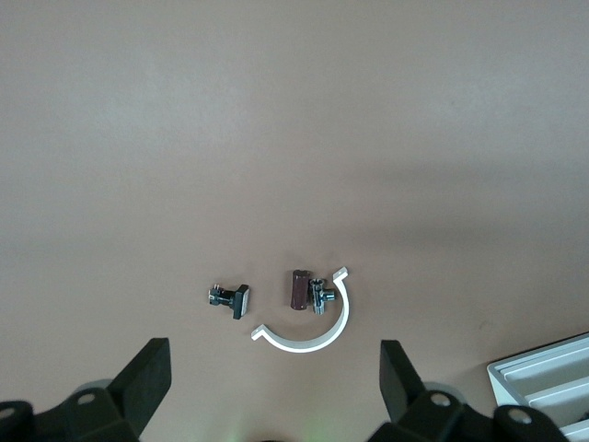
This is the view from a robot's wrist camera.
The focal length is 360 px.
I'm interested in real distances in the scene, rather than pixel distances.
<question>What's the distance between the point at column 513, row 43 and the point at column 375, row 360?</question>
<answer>The point at column 513, row 43 and the point at column 375, row 360 are 55.2 cm apart.</answer>
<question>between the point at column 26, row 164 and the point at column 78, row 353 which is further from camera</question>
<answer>Given the point at column 26, row 164 and the point at column 78, row 353, the farther one from the lens is the point at column 78, row 353.</answer>
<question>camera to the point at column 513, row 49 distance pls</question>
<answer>The camera is separated from the point at column 513, row 49 by 51.6 cm.</answer>
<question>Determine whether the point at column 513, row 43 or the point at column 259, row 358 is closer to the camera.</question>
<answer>In the comparison between the point at column 513, row 43 and the point at column 259, row 358, the closer to the camera is the point at column 513, row 43.</answer>
